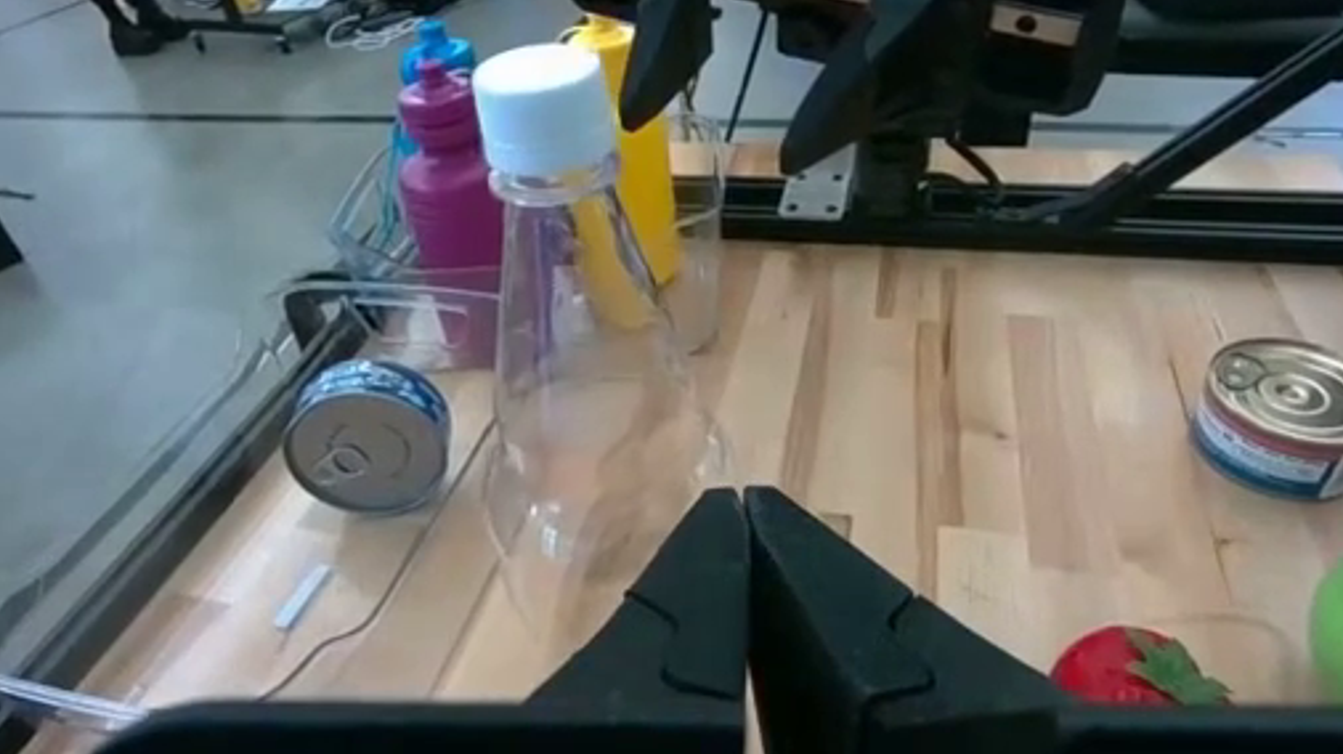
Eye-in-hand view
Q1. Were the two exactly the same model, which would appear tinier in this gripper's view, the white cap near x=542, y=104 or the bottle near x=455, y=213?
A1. the bottle

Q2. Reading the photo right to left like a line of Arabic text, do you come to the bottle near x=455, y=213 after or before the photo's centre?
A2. after

